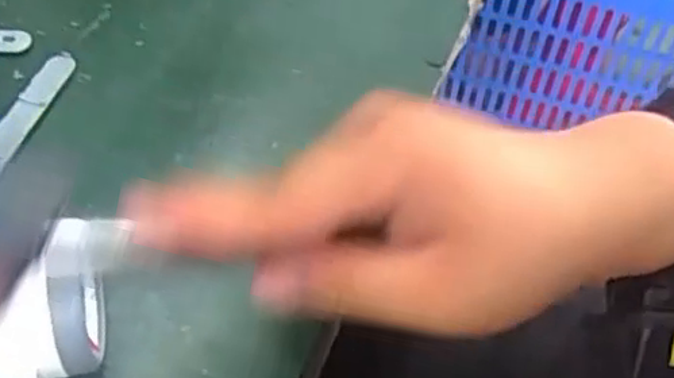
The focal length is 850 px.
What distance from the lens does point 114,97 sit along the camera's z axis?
0.414 m

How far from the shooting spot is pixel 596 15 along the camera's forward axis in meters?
1.072

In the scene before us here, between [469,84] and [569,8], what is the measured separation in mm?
221

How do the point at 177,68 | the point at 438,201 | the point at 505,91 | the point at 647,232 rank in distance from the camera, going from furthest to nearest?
the point at 505,91
the point at 177,68
the point at 647,232
the point at 438,201

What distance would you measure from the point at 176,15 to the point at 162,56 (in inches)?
1.21

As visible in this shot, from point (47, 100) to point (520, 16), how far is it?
2.701ft

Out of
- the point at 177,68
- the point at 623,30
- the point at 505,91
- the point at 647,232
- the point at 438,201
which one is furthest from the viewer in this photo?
the point at 505,91

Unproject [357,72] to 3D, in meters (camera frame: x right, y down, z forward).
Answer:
(0.010, -0.060, 0.437)

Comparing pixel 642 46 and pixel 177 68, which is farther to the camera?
pixel 642 46

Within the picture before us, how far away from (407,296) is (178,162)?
0.158 m

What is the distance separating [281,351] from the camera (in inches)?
13.38

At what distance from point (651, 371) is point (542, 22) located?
0.858m

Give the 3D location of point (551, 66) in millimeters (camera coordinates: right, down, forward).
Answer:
(289, -165, 1152)

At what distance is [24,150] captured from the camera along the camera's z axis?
0.388m

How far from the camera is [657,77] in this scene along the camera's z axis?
112.1 centimetres

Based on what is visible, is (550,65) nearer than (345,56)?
No

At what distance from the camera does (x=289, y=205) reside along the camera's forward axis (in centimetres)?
26.4

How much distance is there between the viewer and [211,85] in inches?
16.51

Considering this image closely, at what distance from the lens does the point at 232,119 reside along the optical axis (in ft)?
1.335

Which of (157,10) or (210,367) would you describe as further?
(157,10)

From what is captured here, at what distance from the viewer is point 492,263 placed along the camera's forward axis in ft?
0.890

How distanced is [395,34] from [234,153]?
12.1 centimetres

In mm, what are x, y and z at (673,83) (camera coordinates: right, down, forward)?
(436, -138, 1114)
